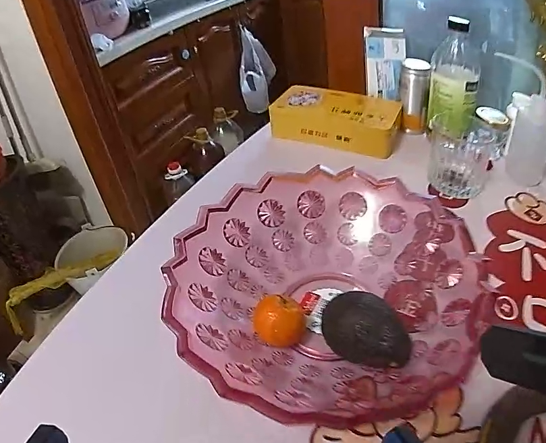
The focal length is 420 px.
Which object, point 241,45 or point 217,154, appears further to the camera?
point 241,45

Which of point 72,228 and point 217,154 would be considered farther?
point 217,154

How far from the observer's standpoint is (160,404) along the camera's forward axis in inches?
12.25

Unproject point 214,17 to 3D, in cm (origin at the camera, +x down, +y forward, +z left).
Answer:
(-87.4, 159.1, 20.9)

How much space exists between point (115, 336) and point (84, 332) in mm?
38

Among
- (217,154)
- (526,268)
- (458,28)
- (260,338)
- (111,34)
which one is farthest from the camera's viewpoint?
(217,154)

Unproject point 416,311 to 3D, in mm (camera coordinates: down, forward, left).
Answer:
(75, 353, -130)

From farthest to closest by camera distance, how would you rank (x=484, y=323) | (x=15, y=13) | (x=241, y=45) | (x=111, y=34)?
(x=241, y=45) > (x=111, y=34) > (x=15, y=13) > (x=484, y=323)

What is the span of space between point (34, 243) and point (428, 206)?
1230 millimetres

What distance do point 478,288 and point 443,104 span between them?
0.332 meters

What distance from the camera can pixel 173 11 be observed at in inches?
55.99

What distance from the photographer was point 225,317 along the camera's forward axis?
1.124 ft

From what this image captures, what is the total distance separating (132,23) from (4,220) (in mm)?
792

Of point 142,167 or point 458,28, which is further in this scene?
point 142,167

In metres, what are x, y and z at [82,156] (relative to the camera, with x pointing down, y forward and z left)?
(-0.232, 1.222, 0.591)

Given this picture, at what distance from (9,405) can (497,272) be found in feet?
1.706

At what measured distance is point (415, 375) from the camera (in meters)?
0.270

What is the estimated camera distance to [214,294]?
1.162 feet

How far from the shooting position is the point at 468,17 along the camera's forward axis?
55.3 cm

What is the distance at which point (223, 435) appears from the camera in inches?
11.35

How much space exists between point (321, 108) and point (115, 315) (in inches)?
15.82

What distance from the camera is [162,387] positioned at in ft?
1.062

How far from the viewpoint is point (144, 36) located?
1267 mm
